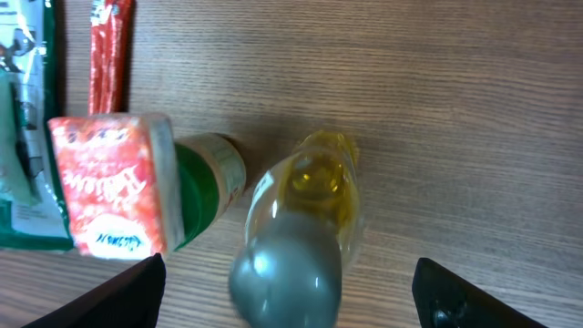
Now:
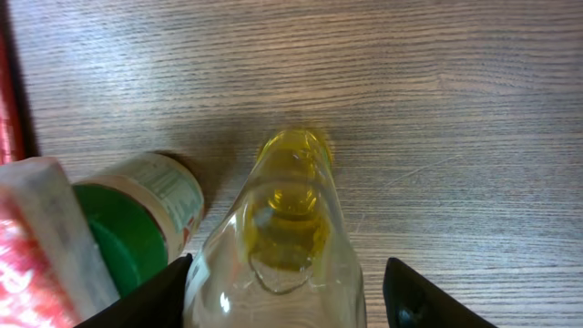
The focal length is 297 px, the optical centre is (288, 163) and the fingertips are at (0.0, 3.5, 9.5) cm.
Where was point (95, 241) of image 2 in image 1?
[179, 178]
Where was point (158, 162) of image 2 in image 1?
[219, 141]
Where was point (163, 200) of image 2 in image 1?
[221, 167]
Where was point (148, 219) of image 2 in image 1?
[212, 176]
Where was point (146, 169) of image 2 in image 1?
[211, 143]
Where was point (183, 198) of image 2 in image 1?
[234, 170]
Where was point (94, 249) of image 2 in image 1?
[177, 183]
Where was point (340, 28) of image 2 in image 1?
[377, 60]
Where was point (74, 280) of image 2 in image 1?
[164, 198]
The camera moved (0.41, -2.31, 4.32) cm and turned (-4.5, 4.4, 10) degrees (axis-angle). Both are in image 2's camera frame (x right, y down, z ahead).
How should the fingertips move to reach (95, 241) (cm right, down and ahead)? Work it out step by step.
Same point in image 1: (179, 178)
Lens distortion: small
With the camera's turn undone = (179, 178) rotated by (4.5, -4.4, -10) degrees = (155, 176)
Parallax in y = 176 - 241 = -65 px
Pixels from centre = 176 - 163 = 13 px
Depth = (focal length * move down - pixels from centre * move ahead) / parallax = (297 * (-2.31) - 13 * 4.32) / (-65) = (-686.07 - 56.16) / (-65) = -742.23 / (-65) = 11.4 cm
Right of the camera = (x - centre x) * depth / focal length = (95 - 288) * 11.4 / 297 = -7.4 cm
Down from the camera = (y - centre y) * depth / focal length = (241 - 163) * 11.4 / 297 = 3.0 cm
Offset = (right, down, depth) - fingertips = (-7.4, 3.0, 11.4) - (0.0, 3.5, 9.5) = (-7.4, -0.5, 1.9) cm
If I closed now, would that point be between the fingertips? no
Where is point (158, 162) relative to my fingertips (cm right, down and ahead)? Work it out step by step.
Same point in image 1: (219, 141)
Lens distortion: small
With the camera's turn undone = (219, 141) rotated by (4.5, -4.4, -10) degrees = (189, 131)
Parallax in x = 189 - 158 = 31 px
Pixels from centre = 189 - 288 = -99 px
Depth = (focal length * move right - pixels from centre * move ahead) / parallax = (297 * 0.41 - (-99) * 4.32) / 31 = (121.77 - (-427.68)) / 31 = 549.45 / 31 = 17.7 cm
Right of the camera = (x - centre x) * depth / focal length = (158 - 288) * 17.7 / 297 = -7.7 cm
Down from the camera = (y - centre y) * depth / focal length = (162 - 163) * 17.7 / 297 = -0.1 cm
Offset = (right, down, depth) - fingertips = (-7.7, -0.1, 17.7) - (0.0, 3.5, 9.5) = (-7.7, -3.6, 8.2) cm
If I closed now, would that point be between the fingertips? no
